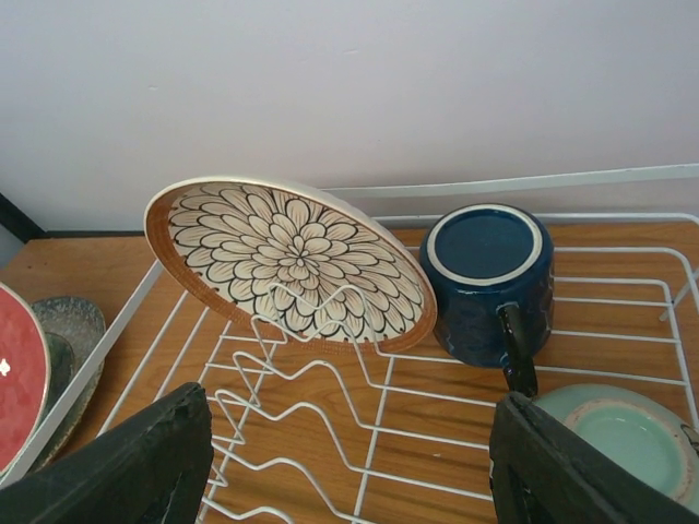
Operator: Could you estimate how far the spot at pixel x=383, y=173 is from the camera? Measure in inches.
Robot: ~16.6 in
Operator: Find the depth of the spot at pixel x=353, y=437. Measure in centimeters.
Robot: ~32.5 cm
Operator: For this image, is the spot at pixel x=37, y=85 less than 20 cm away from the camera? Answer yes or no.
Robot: no
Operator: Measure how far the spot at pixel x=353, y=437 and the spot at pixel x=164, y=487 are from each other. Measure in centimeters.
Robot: ~26.9 cm
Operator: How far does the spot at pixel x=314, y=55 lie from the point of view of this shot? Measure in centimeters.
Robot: ~34.5 cm
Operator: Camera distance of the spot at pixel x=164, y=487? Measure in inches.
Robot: ~3.0 in
